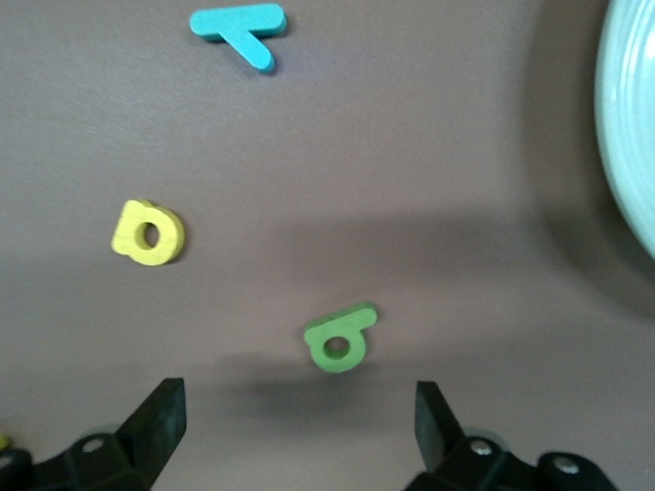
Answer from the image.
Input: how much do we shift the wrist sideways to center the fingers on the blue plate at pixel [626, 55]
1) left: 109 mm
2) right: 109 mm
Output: 2
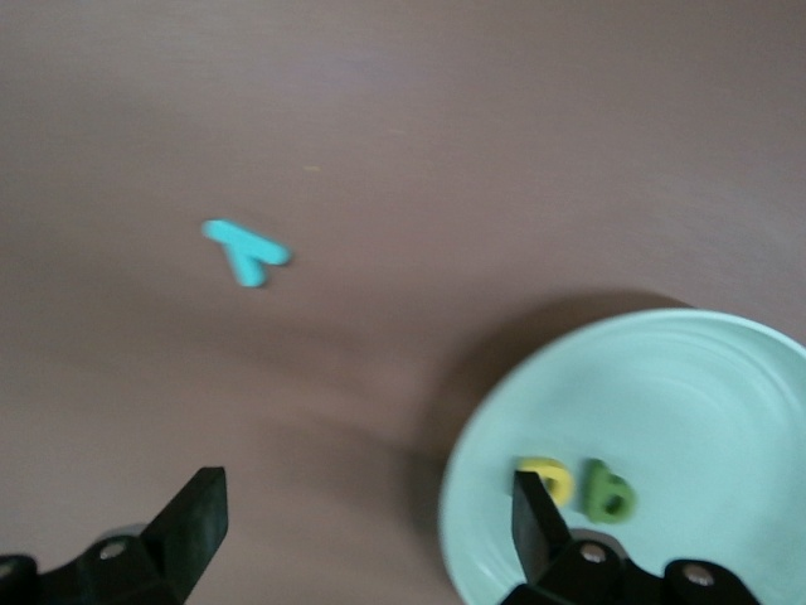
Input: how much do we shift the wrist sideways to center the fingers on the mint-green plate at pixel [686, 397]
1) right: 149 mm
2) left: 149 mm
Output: 1
